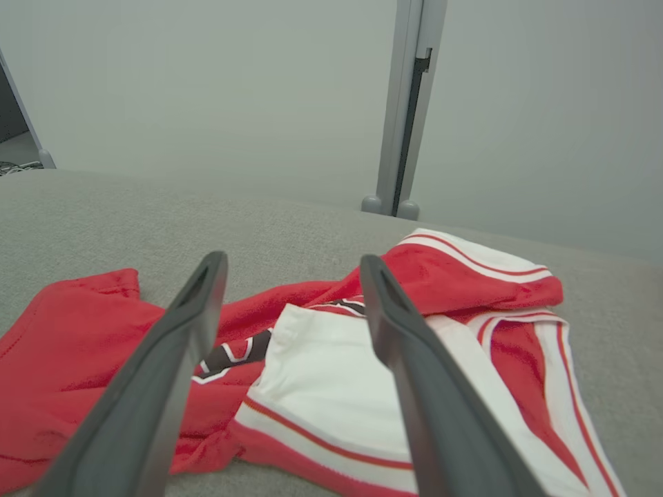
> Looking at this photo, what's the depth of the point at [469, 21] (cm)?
47.7 centimeters from the camera.
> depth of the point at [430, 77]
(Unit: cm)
53.1 centimeters from the camera.
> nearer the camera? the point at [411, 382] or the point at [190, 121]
That's the point at [411, 382].
